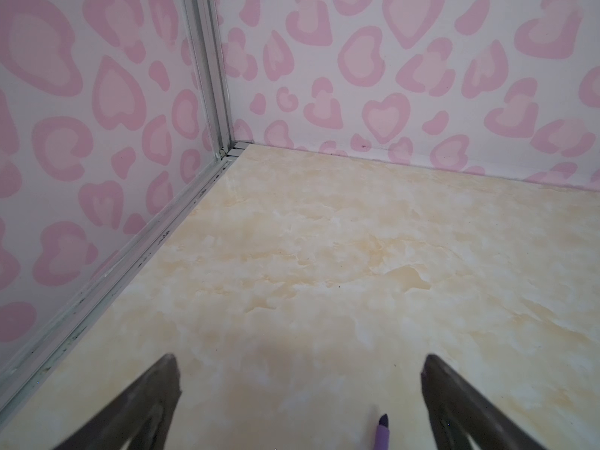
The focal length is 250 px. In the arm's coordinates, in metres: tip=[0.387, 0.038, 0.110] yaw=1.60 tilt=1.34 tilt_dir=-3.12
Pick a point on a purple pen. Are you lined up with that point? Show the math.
Purple pen: pixel (383, 427)
Where the gripper would land if lowered vertically: (292, 442)
Error right in the image: about 0.057 m
Error up in the image: about 0.005 m
Image right, in the arm's axes = (cos(yaw), sin(yaw)) = (cos(1.60), sin(1.60)) = (-0.029, 1.000)
Image up, in the arm's axes = (-sin(yaw), cos(yaw)) = (-1.000, -0.029)
Move = error right * image right + error up * image up = 0.057 * (-0.029, 1.000) + 0.005 * (-1.000, -0.029) = (-0.007, 0.057) m
Goal = tip + move = (0.387, 0.038) + (-0.007, 0.057) = (0.380, 0.095) m
Length of the move = sqrt((-0.007)^2 + 0.057^2) = 0.057 m
Lined up (within 0.02 m)? 0.057 >= 0.02, so no
